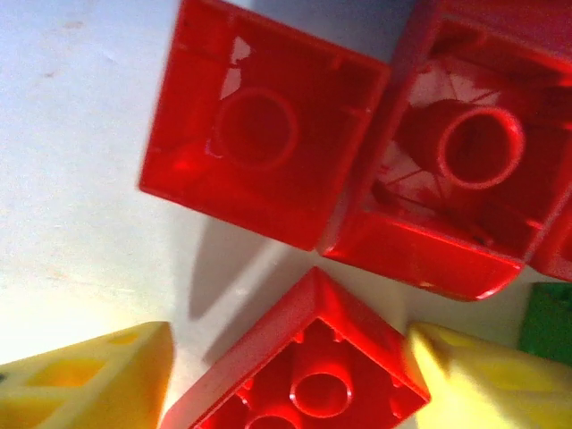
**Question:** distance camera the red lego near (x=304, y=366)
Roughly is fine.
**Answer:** About 0.08 m.

